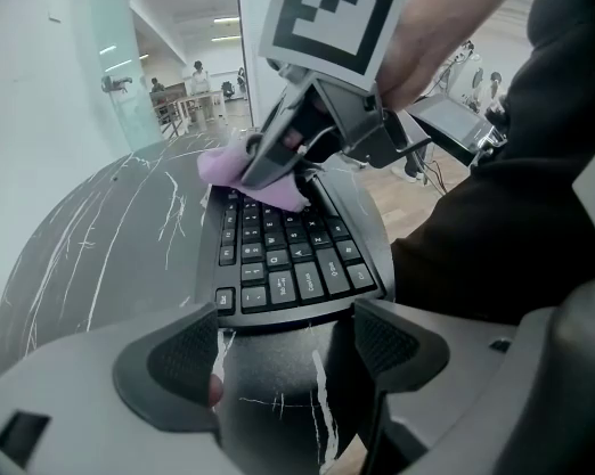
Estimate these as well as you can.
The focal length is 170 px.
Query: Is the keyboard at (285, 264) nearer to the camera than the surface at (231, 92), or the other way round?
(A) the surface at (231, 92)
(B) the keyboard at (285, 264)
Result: B
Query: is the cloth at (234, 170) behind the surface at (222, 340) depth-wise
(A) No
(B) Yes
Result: B
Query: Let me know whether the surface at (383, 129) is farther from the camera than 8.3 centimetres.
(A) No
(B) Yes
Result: B
